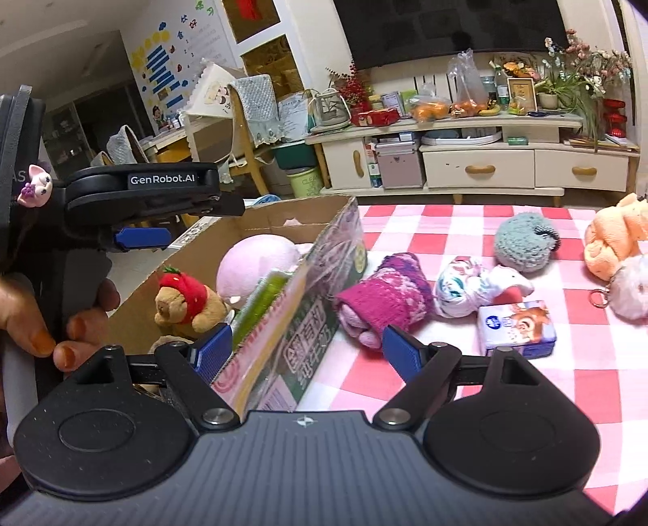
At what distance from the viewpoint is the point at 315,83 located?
1.557 m

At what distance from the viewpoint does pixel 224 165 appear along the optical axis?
64.37 inches

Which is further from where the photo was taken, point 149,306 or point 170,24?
point 170,24

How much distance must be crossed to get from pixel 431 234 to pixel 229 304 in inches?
11.33

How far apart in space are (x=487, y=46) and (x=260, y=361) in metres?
1.543

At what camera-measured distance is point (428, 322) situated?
0.901ft

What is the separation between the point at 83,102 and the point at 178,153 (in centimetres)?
328.2

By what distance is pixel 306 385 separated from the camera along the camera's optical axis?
25.1 cm

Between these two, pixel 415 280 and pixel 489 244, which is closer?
pixel 415 280

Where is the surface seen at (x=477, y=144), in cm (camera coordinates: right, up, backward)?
(72.0, 47.1, -107.2)

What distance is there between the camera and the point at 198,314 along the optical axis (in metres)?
0.311

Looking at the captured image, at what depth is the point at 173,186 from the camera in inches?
5.04

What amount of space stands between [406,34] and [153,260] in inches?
81.55

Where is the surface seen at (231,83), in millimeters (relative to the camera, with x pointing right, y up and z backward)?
(-397, 887, -1336)

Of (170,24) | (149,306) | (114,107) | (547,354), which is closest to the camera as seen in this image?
(547,354)

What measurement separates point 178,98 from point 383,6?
6.154 feet

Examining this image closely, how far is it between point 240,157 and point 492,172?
4.353ft

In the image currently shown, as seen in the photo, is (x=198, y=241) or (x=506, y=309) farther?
(x=198, y=241)

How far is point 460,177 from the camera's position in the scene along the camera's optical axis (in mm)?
1171

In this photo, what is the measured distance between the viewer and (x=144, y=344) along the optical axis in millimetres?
307

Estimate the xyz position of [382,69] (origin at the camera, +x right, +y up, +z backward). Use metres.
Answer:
(0.390, 0.975, -1.325)

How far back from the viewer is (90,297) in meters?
0.133

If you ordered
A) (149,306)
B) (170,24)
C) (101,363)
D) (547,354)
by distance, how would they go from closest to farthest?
(101,363), (547,354), (149,306), (170,24)
